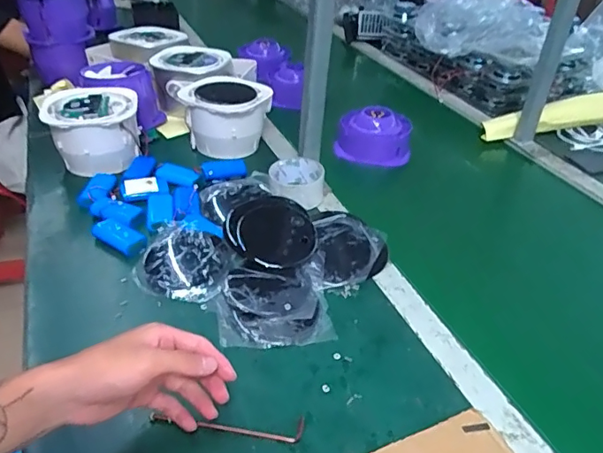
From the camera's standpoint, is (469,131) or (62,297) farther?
(469,131)

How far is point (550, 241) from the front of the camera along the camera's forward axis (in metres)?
0.936

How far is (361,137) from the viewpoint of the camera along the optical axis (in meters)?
0.910

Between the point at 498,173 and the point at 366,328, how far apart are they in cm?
55.7

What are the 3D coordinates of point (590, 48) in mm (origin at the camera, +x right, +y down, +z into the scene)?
(631, -390, 1110)

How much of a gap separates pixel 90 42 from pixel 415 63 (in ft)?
2.638

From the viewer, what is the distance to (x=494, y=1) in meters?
1.128

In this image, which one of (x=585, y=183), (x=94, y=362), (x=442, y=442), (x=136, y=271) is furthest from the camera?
(x=585, y=183)

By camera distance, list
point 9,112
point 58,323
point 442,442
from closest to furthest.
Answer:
point 442,442, point 58,323, point 9,112

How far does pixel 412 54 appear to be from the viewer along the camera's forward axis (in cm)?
135.4

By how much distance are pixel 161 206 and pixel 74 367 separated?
36.9 cm

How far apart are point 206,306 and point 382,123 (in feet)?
1.643

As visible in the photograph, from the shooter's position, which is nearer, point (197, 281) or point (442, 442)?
point (442, 442)

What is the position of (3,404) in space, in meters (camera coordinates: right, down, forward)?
(-0.216, 0.129, 0.367)

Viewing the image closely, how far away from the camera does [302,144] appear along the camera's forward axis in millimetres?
817

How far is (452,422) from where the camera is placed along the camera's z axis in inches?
18.53

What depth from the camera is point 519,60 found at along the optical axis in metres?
1.073

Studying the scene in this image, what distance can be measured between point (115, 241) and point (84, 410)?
0.290m

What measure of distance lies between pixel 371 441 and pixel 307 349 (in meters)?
0.117

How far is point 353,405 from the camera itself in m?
0.491

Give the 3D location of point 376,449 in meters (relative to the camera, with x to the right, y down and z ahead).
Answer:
(0.067, 0.199, 0.455)

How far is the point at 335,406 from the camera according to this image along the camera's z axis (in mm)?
490

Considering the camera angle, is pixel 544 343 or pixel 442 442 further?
pixel 544 343
